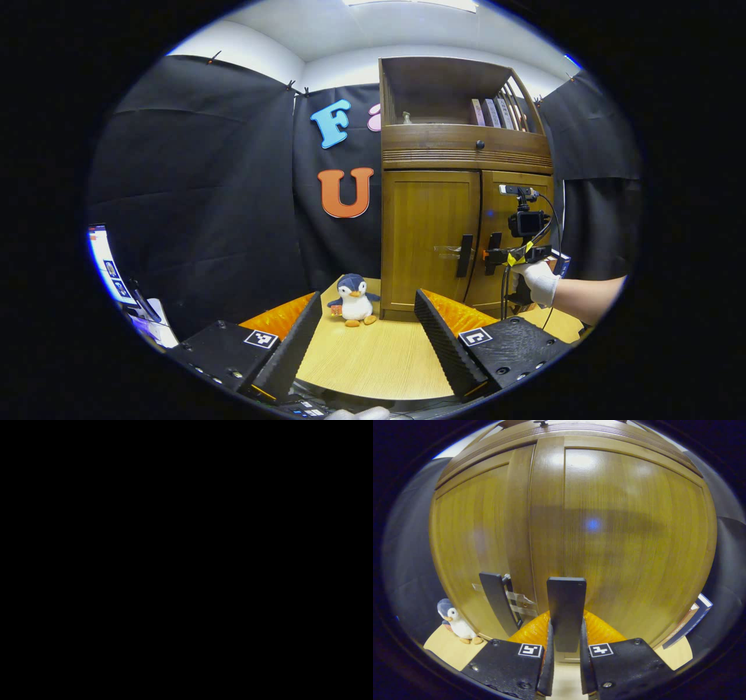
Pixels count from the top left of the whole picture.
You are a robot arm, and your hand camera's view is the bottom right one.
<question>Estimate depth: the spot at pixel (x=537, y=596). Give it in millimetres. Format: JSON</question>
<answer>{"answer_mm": 146}</answer>
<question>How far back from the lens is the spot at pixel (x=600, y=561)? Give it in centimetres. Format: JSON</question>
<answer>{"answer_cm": 11.6}</answer>
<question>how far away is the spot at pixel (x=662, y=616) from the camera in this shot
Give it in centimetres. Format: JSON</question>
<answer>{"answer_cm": 12.8}</answer>
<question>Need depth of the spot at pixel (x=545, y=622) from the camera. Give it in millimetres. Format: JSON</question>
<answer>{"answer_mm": 108}</answer>
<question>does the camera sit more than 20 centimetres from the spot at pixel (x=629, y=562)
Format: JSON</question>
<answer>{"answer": false}</answer>
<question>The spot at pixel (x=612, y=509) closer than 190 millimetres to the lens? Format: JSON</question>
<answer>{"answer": true}</answer>
